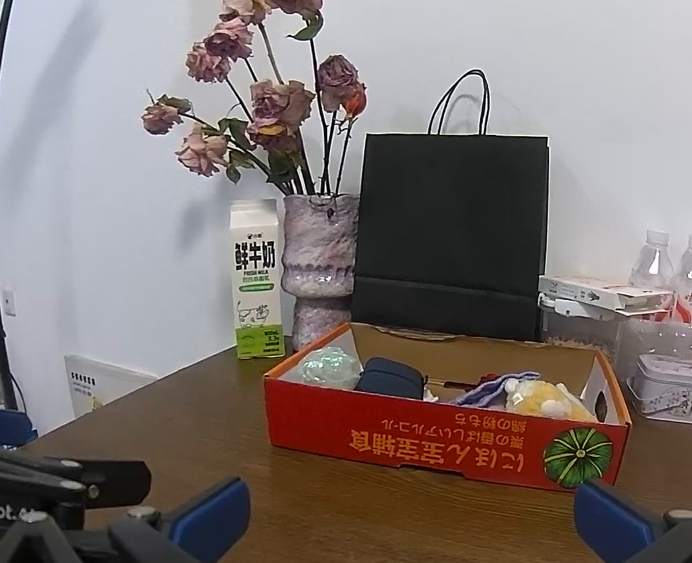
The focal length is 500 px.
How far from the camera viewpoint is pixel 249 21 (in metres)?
0.64

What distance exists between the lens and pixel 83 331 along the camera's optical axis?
124.0 centimetres

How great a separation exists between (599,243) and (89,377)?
126.7 centimetres

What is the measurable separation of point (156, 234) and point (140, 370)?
13.25 inches

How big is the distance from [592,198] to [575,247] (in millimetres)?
78

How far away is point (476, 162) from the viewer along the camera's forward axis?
60.8 cm

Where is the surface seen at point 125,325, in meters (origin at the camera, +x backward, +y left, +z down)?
(-1.139, 0.542, 0.089)

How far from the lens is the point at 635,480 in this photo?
0.38m

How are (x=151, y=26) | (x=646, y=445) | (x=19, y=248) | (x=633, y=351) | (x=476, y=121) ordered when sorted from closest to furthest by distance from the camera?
1. (x=646, y=445)
2. (x=633, y=351)
3. (x=476, y=121)
4. (x=151, y=26)
5. (x=19, y=248)

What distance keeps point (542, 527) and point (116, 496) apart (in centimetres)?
30.9

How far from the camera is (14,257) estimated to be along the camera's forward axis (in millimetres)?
1403

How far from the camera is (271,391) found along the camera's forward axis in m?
0.45

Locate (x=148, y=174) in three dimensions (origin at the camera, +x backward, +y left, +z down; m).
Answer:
(-1.039, 0.441, -0.248)

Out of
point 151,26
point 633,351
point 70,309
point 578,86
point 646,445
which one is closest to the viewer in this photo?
point 646,445

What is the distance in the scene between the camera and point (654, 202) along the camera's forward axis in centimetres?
60.2

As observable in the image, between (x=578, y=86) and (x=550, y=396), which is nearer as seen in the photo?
(x=550, y=396)

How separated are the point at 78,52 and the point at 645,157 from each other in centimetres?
136.6

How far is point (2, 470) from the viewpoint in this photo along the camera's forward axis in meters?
0.12

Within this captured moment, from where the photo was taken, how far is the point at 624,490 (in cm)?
36.2

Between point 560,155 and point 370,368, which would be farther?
point 560,155

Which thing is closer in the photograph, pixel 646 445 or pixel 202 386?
pixel 646 445

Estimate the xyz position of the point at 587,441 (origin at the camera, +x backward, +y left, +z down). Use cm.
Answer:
(-35.4, -19.4, 12.6)

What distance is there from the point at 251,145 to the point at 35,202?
96.1 cm
